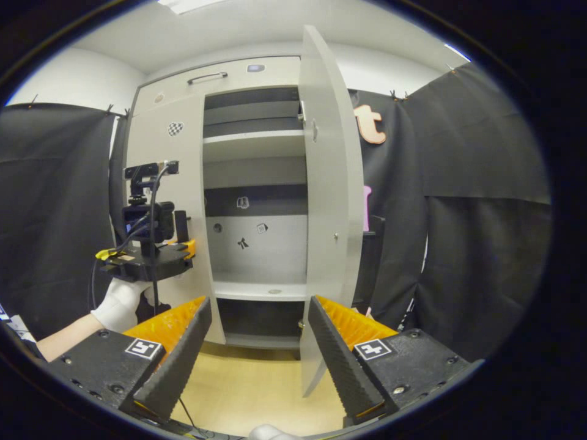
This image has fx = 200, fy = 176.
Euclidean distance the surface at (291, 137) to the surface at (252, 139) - 0.09 meters
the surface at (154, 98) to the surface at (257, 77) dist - 0.32 meters
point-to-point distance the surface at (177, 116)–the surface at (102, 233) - 0.93 meters
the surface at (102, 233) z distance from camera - 0.71 meters
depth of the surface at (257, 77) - 0.38 meters
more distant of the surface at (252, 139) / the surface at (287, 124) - The surface at (287, 124)
